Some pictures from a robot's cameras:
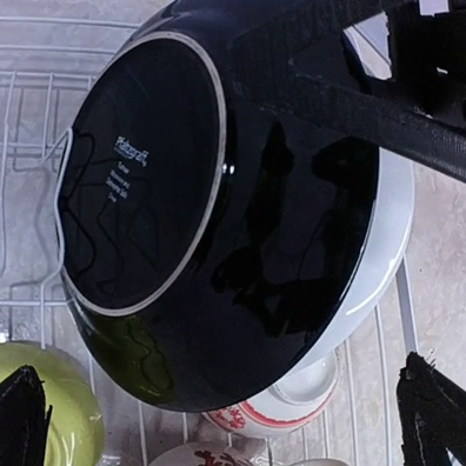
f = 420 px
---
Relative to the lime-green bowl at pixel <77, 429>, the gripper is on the right.
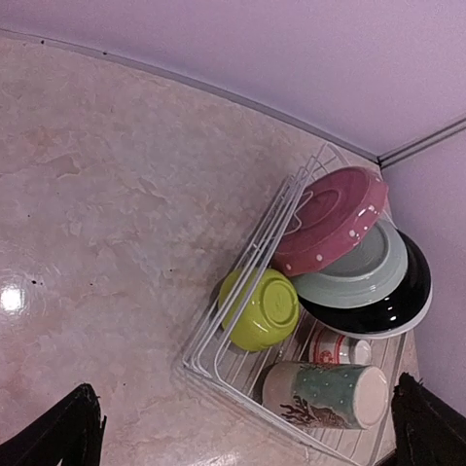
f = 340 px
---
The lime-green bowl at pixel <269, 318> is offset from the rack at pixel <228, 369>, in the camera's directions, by 5.0 centimetres right, 7.5 centimetres up and 2.6 centimetres back.
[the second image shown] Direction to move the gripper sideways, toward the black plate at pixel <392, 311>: right.
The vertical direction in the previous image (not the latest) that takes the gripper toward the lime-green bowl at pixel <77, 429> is down.
